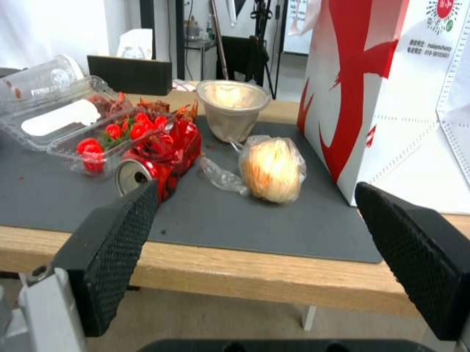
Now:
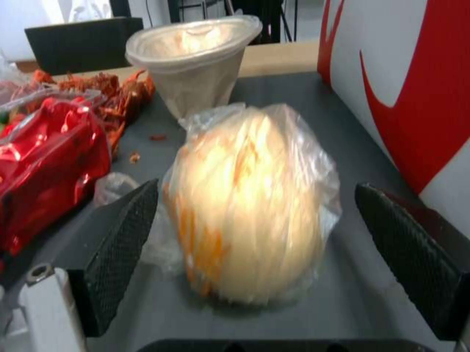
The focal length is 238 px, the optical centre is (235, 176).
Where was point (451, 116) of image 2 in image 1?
[345, 151]
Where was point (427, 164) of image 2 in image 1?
[339, 170]
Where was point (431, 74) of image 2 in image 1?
[340, 136]
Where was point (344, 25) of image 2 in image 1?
[313, 107]
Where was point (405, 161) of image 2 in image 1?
[333, 170]
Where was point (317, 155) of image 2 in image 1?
[299, 157]
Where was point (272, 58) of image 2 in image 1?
[267, 110]
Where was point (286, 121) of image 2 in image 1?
[290, 144]
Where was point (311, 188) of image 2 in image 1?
[296, 166]
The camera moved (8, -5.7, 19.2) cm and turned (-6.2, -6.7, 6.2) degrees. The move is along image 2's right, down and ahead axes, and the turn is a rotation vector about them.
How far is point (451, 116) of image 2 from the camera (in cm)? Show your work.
In image 1: (345, 151)
Lens distortion: small, but non-square pixels can throw off triangulation
Depth by eye ≈ 11.5 cm
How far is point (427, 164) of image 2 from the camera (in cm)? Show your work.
In image 1: (339, 170)
Lens distortion: small
Corrected for the turn = (339, 170) rotated by (6.2, 6.7, -6.2) degrees = (373, 129)
Disparity in x = 373 - 427 = -54 px
Pixels from centre = 373 - 235 = 138 px
Depth = (focal length * move right - pixels from centre * move ahead) / disparity = (238 * 8 - 138 * 19.2) / (-54) = (1904 - 2649.6) / (-54) = -745.6 / (-54) = 13.8 cm
